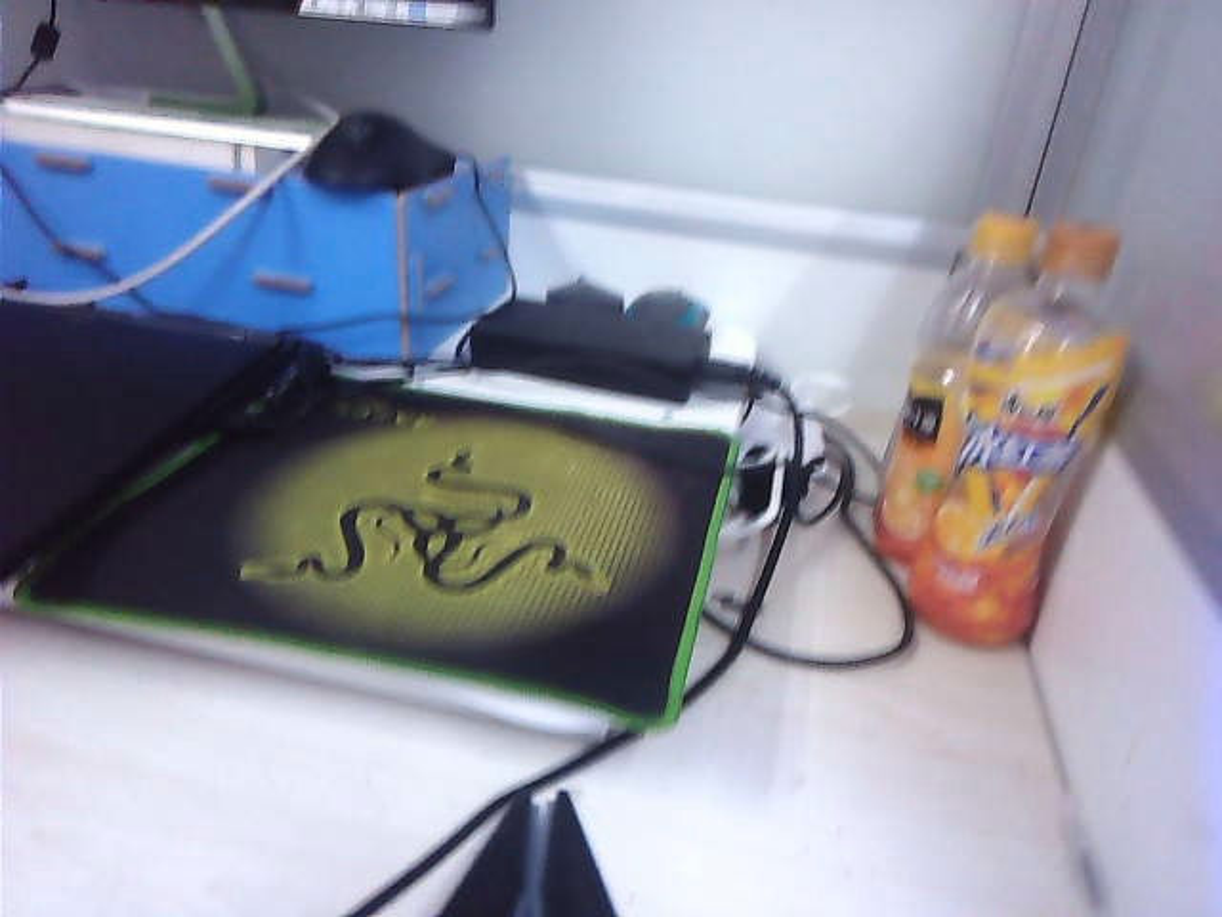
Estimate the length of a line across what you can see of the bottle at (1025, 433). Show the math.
Actual size ≈ 21.6 cm
Edge pixels: (970, 640), (1083, 223)
Size in the image = √((1083 - 970)² + (640 - 223)²) = 432 px
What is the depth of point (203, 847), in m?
0.329
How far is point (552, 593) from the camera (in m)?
0.380
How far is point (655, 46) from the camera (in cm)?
66.0
